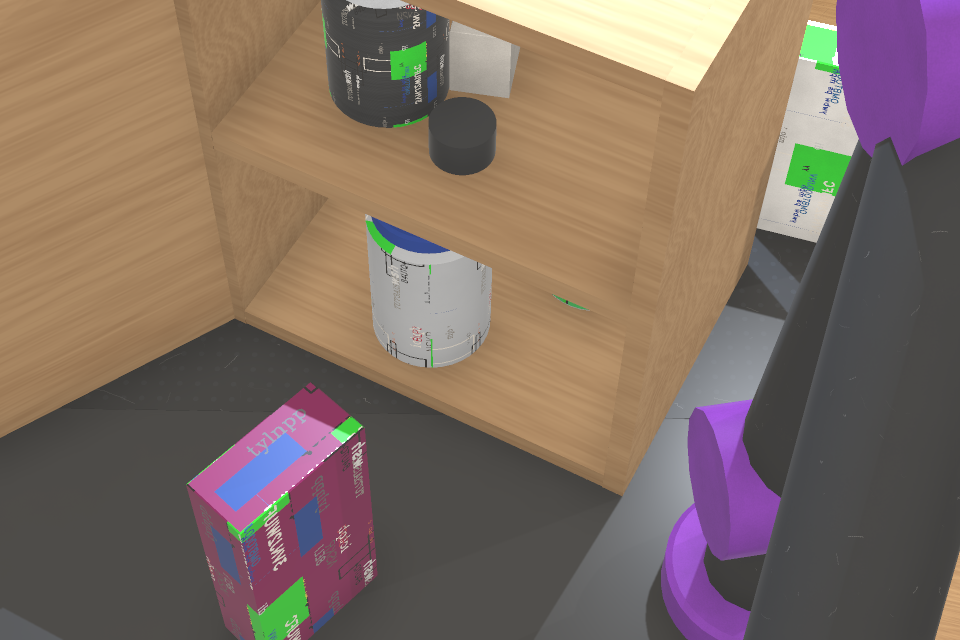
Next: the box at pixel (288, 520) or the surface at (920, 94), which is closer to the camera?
surface at (920, 94)

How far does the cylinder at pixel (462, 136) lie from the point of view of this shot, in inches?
37.6

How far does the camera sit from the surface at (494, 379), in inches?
43.7

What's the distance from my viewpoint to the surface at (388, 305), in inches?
41.9

